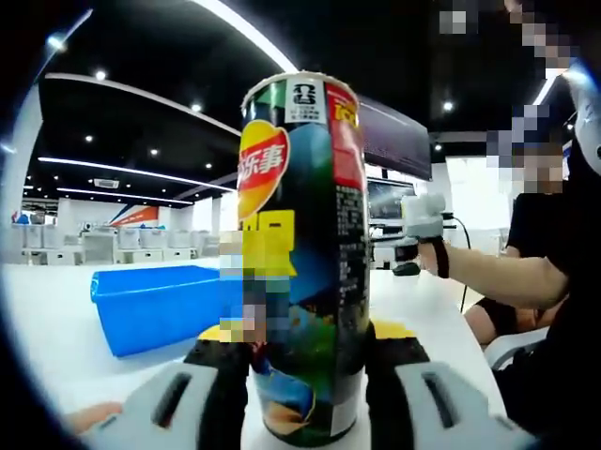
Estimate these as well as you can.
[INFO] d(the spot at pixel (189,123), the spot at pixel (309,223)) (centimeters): 381
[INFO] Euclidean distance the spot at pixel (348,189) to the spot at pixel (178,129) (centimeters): 402
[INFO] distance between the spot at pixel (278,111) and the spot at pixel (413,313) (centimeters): 32
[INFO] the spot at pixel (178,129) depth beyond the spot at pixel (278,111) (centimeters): 267
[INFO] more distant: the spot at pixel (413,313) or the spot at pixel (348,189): spot at pixel (413,313)
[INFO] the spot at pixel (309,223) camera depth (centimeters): 7
